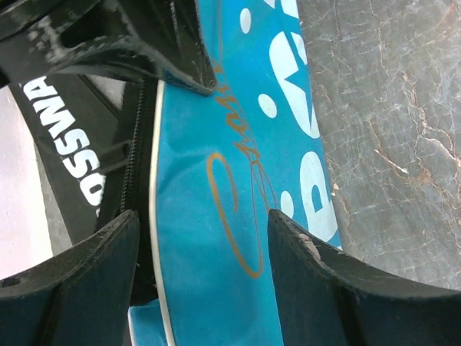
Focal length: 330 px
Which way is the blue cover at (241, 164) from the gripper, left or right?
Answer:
I'm going with right.
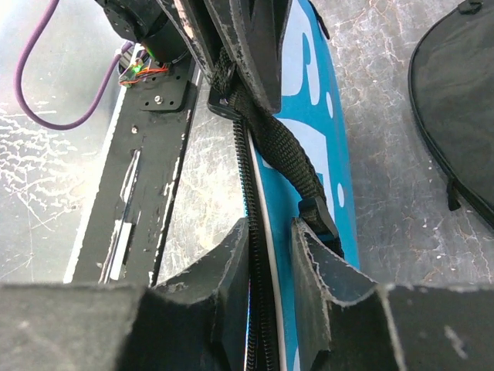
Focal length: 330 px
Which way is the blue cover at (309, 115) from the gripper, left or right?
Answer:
I'm going with right.
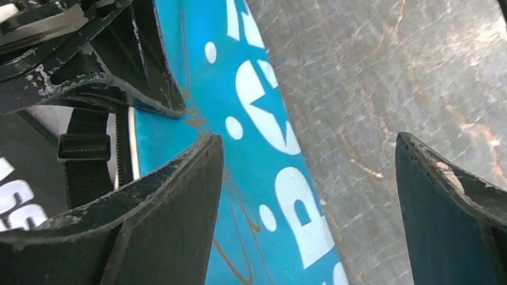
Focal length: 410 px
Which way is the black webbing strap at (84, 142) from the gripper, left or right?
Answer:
I'm going with left.
